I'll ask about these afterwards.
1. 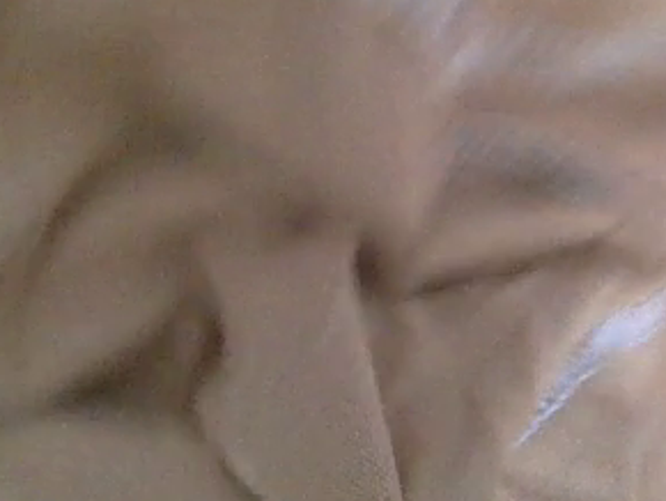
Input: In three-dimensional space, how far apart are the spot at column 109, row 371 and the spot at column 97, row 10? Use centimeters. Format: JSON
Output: {"result_cm": 4.8}
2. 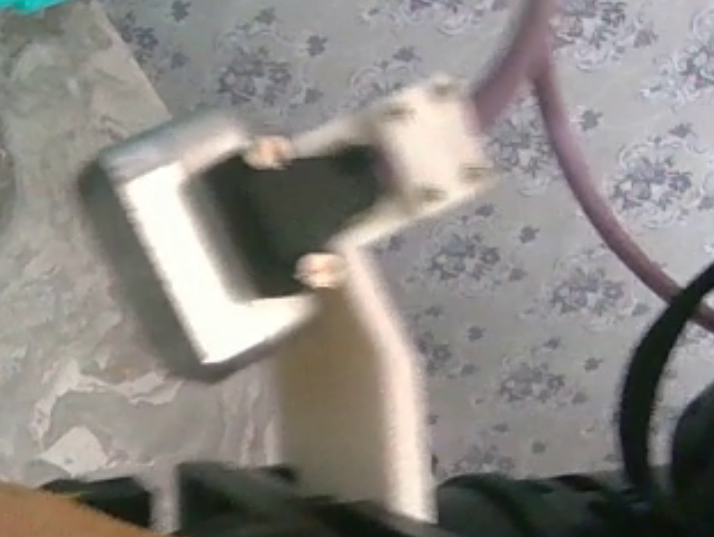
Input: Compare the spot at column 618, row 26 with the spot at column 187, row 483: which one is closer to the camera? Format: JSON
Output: {"result": "spot at column 187, row 483"}
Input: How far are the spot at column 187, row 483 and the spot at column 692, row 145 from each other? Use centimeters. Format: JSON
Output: {"result_cm": 47.2}
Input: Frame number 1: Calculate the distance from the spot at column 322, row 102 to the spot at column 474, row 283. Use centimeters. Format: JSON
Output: {"result_cm": 3.6}
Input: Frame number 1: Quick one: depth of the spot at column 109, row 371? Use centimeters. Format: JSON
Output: {"result_cm": 12.7}
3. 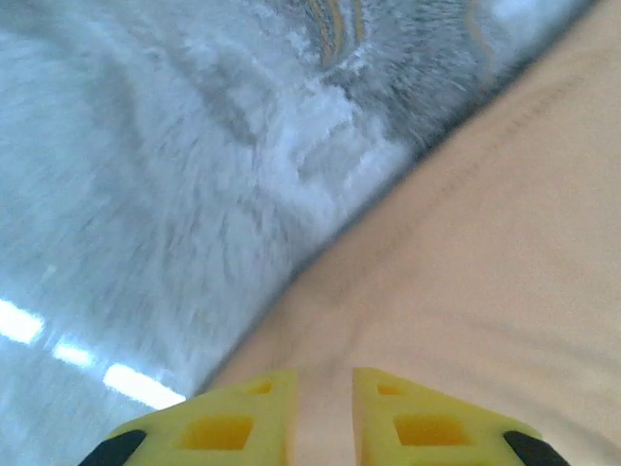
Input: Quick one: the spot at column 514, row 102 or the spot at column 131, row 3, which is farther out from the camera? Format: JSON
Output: {"result": "spot at column 514, row 102"}
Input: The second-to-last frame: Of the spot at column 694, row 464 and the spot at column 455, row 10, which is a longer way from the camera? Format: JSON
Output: {"result": "spot at column 455, row 10"}
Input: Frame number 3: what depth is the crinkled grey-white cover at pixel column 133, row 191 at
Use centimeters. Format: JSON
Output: {"result_cm": 9.1}
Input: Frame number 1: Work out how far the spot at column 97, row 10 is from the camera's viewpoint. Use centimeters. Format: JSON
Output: {"result_cm": 11.6}
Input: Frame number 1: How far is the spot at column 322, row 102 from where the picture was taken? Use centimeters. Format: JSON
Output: {"result_cm": 12.2}
